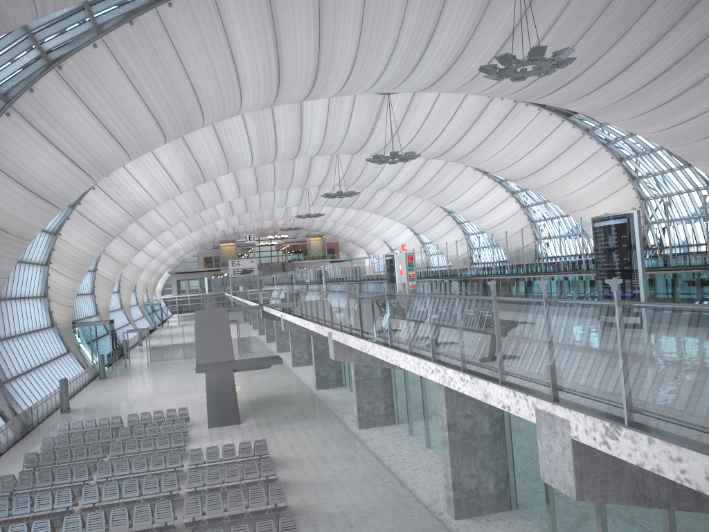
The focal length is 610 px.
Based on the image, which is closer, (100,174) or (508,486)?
(508,486)

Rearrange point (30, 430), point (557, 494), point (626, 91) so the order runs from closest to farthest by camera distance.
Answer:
1. point (557, 494)
2. point (30, 430)
3. point (626, 91)

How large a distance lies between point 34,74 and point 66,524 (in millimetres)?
16783

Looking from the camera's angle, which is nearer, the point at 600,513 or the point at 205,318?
the point at 600,513

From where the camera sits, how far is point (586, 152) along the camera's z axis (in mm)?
51289

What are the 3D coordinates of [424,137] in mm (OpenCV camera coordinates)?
(5750, -10614, 50740)

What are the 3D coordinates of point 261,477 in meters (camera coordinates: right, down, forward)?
(-2.77, 6.30, 18.28)

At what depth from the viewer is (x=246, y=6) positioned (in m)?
25.4

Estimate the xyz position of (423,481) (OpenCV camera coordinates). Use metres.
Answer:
(2.06, 6.44, 18.34)

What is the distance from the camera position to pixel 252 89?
99.8 ft

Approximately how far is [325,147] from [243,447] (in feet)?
111

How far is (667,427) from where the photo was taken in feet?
13.0

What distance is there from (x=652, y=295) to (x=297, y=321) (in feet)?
55.7

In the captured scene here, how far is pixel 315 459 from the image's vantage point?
69.3 feet

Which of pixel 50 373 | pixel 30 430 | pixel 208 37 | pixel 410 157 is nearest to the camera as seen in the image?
pixel 208 37

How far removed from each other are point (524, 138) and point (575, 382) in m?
48.8

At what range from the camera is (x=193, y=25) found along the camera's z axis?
25194mm

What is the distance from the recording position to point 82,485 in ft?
62.2

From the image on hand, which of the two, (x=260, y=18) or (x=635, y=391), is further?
(x=260, y=18)

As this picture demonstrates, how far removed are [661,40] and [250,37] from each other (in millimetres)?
21184

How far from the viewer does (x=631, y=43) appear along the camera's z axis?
32.0m

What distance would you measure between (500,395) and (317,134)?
4339cm

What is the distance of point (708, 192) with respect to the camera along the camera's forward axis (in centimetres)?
4675
